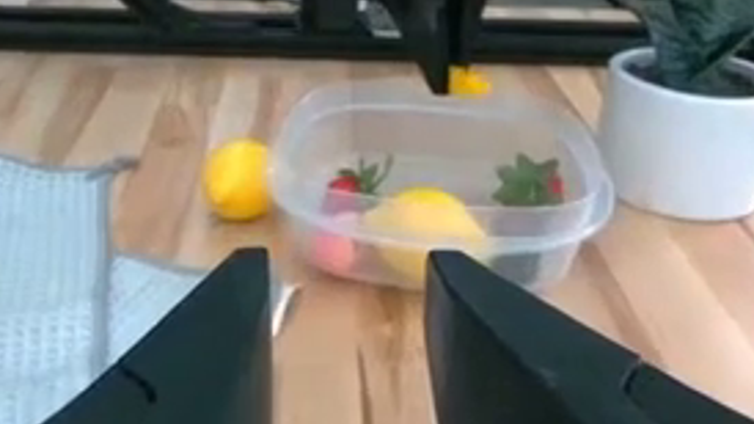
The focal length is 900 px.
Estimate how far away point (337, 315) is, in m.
0.408
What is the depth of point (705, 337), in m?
0.397
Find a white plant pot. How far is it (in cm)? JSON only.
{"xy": [689, 147], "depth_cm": 48.5}
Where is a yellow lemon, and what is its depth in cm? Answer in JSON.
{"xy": [238, 188], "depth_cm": 47.0}
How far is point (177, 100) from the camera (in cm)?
65.7
